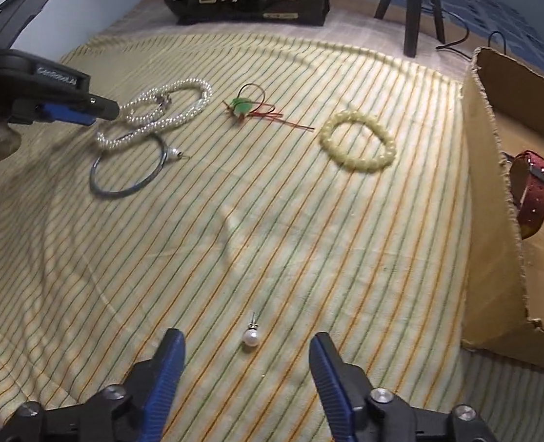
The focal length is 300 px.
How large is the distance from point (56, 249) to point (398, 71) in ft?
1.15

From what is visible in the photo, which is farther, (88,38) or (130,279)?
(88,38)

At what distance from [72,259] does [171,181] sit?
0.09 metres

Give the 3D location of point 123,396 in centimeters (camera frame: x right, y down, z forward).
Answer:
(-3.9, 4.7, 6.3)

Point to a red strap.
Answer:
(532, 187)

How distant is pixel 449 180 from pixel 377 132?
66 millimetres

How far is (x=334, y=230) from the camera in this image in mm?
177

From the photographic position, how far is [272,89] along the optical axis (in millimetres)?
256

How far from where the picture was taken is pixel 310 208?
18.5 centimetres

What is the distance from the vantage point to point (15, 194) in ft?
0.73

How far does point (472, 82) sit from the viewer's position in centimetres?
17.4

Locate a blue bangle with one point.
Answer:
[127,167]

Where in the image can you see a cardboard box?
(485,191)

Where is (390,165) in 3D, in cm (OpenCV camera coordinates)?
(8.4, -4.1, 20.0)

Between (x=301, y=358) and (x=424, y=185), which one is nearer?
(x=301, y=358)

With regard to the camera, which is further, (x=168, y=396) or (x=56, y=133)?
(x=56, y=133)

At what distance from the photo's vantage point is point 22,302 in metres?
0.17

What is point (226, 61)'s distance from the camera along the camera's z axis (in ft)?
0.96

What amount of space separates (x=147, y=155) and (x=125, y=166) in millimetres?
20

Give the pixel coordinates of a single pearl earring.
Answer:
(251, 336)

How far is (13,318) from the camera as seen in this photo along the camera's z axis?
15.8 cm

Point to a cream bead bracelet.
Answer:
[358, 145]
